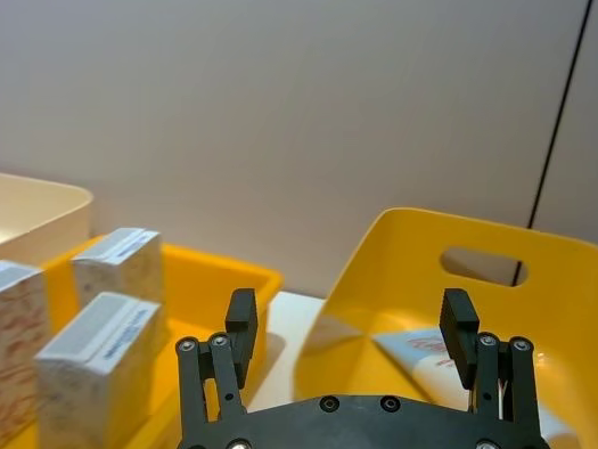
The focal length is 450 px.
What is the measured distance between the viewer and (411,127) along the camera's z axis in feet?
1.336

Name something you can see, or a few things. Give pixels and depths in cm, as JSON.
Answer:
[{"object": "pale squeeze tube", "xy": [412, 351], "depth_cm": 37.9}]

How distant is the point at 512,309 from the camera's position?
0.411m

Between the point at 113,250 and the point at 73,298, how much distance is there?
0.321 feet

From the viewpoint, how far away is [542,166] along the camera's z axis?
1.283ft

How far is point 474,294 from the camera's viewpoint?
421 millimetres

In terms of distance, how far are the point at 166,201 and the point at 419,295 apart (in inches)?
11.32

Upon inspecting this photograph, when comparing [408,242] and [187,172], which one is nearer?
[408,242]

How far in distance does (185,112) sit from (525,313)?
38.5 cm

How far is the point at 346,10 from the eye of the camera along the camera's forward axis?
0.387 meters

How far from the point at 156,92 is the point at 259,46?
4.69 inches

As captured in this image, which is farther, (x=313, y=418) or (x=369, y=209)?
(x=369, y=209)

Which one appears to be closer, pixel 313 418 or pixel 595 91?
pixel 313 418

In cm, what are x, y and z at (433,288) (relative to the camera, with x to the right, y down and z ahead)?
(13.1, 6.3, 43.2)

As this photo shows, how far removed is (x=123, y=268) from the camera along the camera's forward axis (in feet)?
1.008

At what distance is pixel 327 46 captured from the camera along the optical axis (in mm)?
401

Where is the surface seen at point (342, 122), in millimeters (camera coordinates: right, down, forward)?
(41, -97, 421)

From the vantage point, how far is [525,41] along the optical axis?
361 mm
